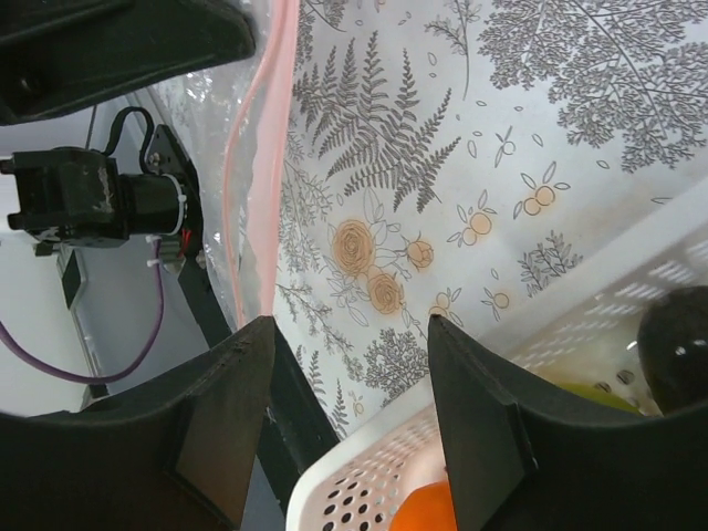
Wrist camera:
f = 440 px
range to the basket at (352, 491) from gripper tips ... 0.15 m
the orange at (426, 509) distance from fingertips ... 0.12 m
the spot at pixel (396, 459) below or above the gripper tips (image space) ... below
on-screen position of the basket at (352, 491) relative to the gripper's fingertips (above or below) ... below
